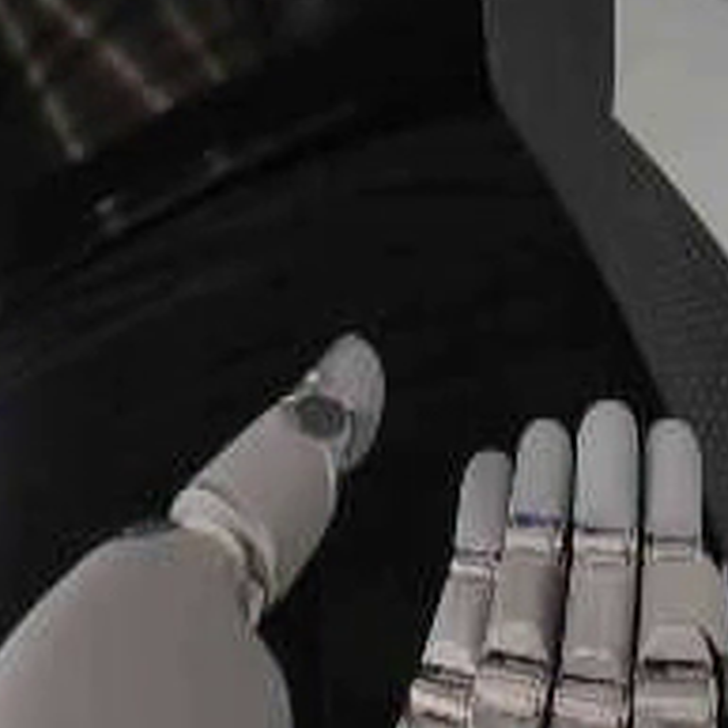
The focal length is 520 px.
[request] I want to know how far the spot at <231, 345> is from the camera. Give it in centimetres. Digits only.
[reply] 108.8
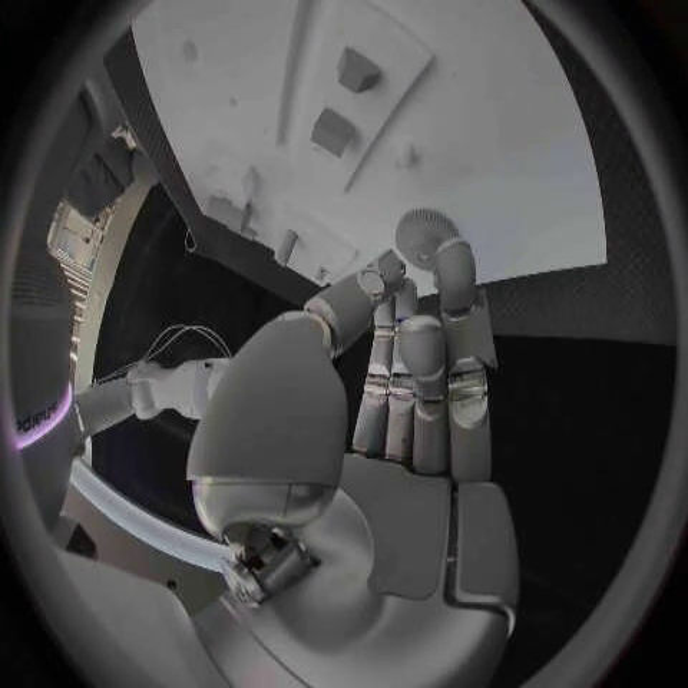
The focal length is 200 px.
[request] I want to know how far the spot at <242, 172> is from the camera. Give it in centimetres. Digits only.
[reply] 16.1
